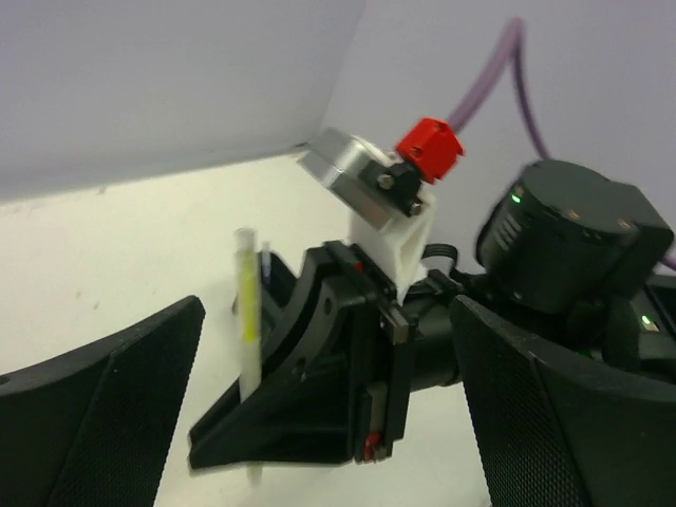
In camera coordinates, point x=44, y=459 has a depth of 2.8 inches.
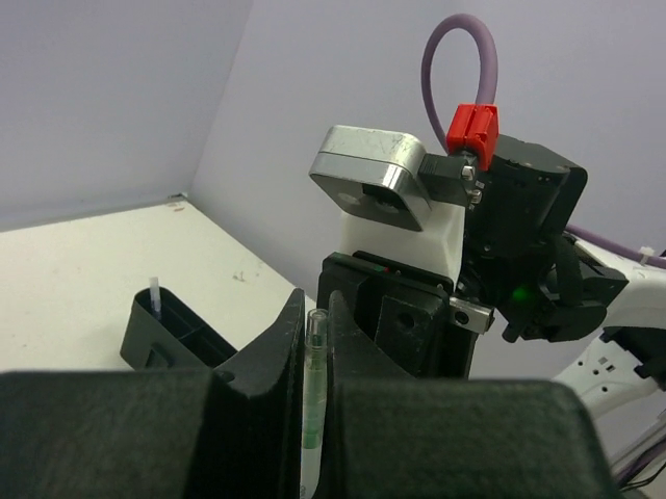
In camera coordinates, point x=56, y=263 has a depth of 24.2 inches.
